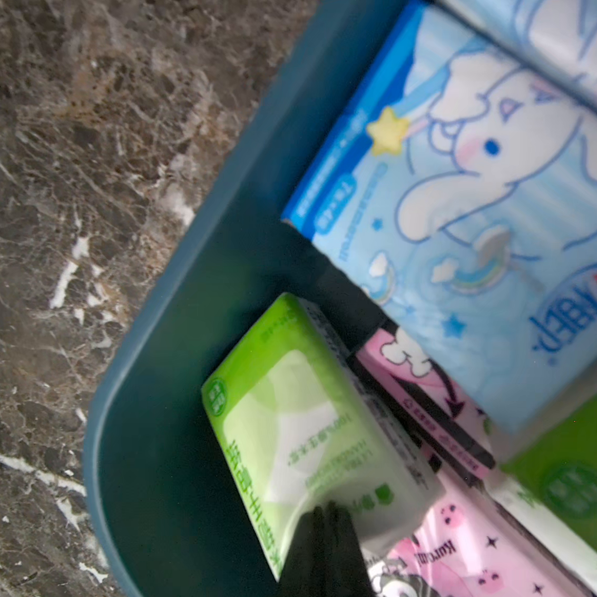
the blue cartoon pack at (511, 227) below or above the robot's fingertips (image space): above
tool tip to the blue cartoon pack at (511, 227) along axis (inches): 0.5
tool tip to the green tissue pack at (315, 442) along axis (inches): 0.4
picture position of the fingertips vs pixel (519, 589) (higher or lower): higher
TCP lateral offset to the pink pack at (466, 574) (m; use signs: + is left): -0.042
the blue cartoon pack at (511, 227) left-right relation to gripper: right
